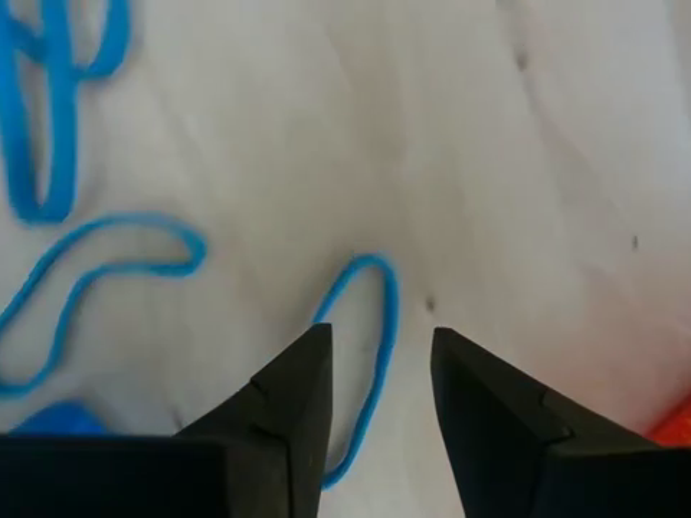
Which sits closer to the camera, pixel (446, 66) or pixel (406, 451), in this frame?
Pixel (446, 66)
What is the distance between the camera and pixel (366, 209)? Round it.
About 6 in
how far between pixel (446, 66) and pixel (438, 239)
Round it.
About 2 in
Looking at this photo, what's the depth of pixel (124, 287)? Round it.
About 5 in
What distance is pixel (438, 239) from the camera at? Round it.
About 6 in
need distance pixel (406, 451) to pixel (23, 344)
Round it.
About 5 in
